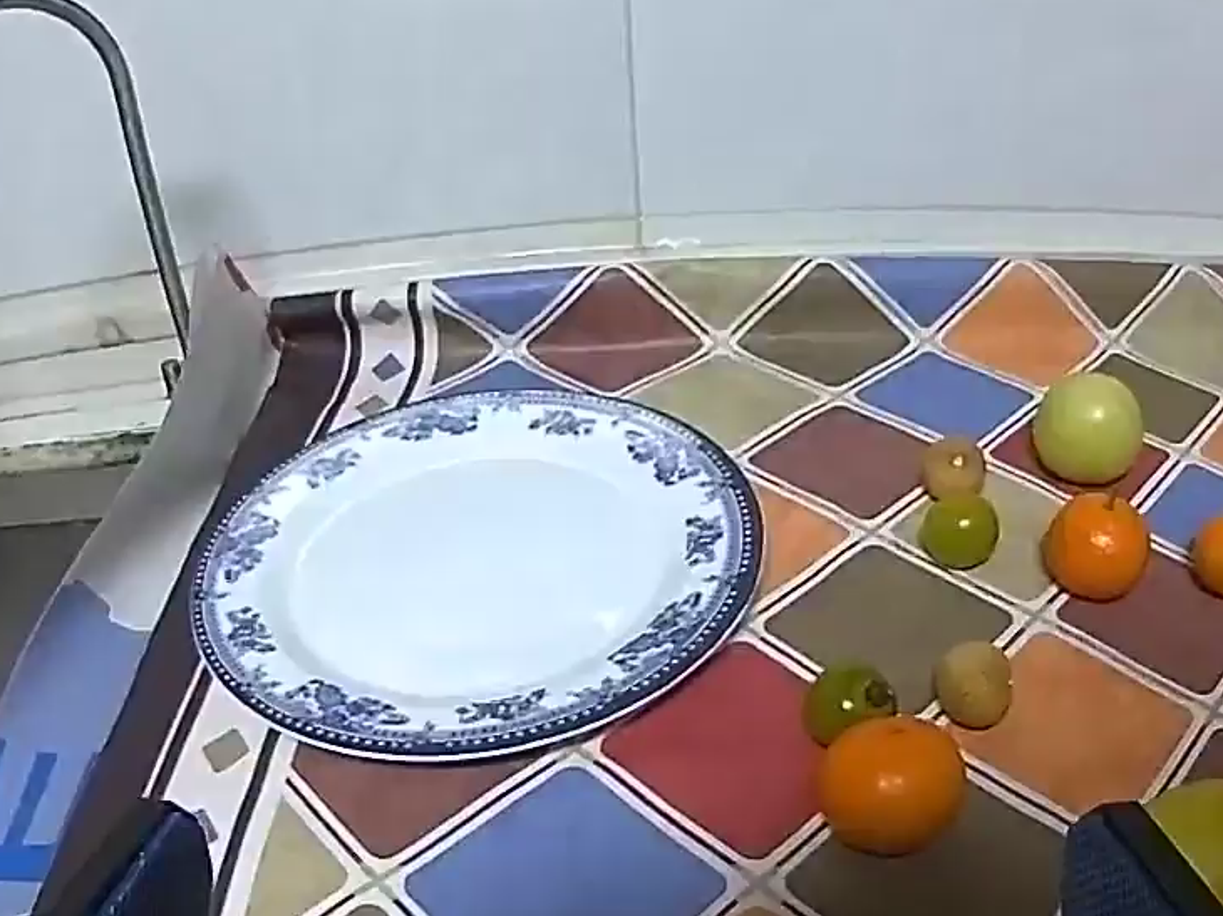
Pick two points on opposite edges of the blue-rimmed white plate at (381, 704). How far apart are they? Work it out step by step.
Real span ≈ 21.9 cm
Edge pixels: (204, 666), (749, 487)
Apparent span = √((749 − 204)² + (666 − 487)²) = 574 px
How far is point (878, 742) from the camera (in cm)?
27.8
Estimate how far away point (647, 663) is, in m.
0.337
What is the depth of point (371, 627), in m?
0.371
